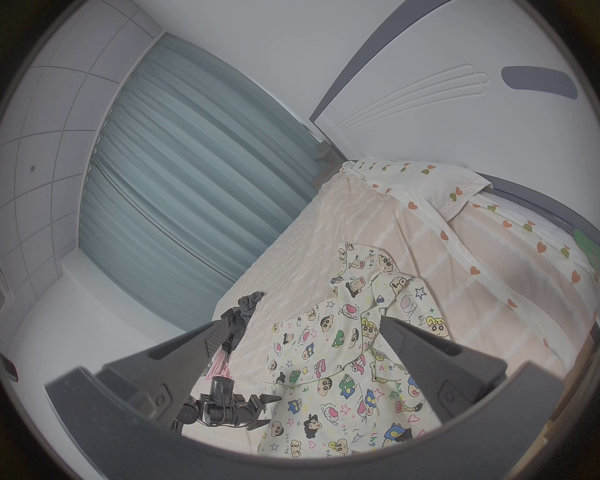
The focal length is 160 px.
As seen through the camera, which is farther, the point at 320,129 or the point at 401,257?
the point at 320,129

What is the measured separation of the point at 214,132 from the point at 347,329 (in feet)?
5.56

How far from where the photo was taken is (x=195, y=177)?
4.310 feet

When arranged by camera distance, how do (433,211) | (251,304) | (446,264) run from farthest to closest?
(251,304) → (433,211) → (446,264)

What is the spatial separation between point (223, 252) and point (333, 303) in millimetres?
1541

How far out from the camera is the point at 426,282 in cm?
27.9

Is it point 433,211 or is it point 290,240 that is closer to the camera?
point 433,211

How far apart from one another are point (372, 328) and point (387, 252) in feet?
0.59

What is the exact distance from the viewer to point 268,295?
0.86 m

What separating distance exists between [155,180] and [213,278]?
1.28 meters

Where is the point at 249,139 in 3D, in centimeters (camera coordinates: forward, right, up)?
(129.2, -45.3, 91.9)

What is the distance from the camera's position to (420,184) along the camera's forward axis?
0.34m

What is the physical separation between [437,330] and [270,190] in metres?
1.52

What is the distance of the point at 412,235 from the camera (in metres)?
0.33

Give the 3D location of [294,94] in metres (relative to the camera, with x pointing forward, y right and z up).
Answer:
(0.831, -0.031, 0.956)

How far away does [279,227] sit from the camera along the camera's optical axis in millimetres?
1648

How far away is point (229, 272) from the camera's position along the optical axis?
1.79 metres

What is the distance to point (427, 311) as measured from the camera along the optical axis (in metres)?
0.24

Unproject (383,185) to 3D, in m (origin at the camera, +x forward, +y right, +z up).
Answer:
(0.475, 0.273, 0.180)

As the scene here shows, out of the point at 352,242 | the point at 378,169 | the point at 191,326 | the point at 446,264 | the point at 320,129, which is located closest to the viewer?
the point at 446,264

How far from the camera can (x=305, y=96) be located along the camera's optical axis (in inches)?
30.57

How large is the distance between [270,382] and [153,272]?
2195mm
